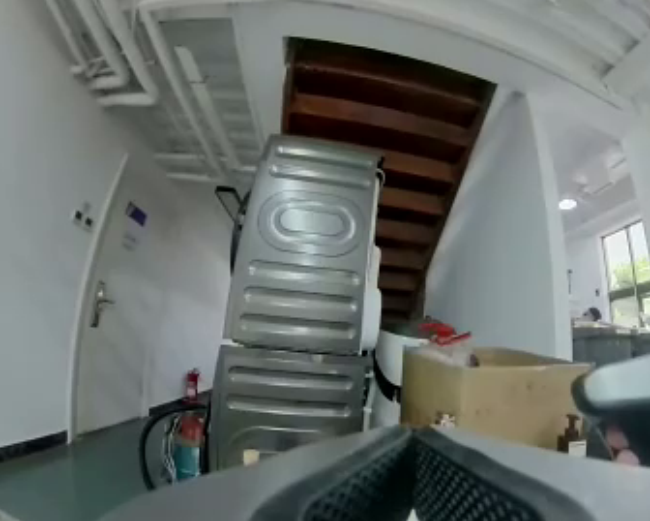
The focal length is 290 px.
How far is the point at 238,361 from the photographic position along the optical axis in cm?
97.6

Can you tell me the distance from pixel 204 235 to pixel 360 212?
10.366 feet

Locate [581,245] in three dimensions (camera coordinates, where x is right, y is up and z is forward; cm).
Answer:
(509.6, 43.7, 442.8)

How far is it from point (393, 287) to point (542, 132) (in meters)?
1.860

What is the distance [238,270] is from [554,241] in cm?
133.2

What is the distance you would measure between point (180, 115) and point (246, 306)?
1985 millimetres

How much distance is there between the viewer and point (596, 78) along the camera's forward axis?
113.5 centimetres

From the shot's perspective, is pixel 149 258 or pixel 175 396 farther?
pixel 175 396

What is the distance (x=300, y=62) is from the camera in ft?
5.340

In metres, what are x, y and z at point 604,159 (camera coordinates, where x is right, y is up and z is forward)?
(2.405, 1.005, 1.785)

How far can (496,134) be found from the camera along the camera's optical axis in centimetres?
166.4

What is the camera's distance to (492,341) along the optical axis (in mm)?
1425

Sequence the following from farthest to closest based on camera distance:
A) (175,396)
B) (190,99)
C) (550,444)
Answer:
(175,396) > (190,99) > (550,444)

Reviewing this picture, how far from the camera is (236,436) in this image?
2.960ft

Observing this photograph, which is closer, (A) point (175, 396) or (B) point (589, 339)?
(B) point (589, 339)

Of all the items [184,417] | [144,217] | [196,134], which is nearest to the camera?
[184,417]

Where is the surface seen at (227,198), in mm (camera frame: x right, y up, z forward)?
(-1023, 640, 3120)

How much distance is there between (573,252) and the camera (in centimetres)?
439.7

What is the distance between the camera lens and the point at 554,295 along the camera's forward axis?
3.215 ft

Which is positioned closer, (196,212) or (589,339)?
(589,339)

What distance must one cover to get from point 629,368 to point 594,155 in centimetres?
293.5

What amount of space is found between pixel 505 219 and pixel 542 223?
1.161ft

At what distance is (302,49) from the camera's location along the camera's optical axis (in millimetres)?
1657
